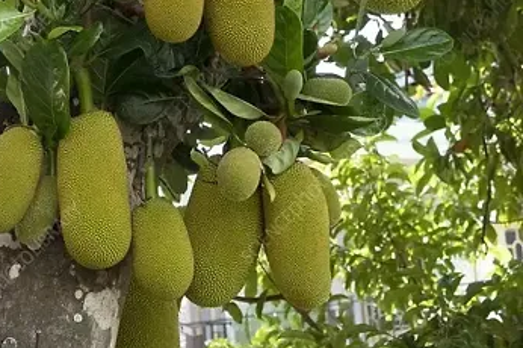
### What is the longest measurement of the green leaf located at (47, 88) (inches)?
5.7 inches or so.

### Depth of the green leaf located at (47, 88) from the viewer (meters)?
Its depth is about 2.223 meters.

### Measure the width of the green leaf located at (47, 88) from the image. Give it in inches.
2.5 inches

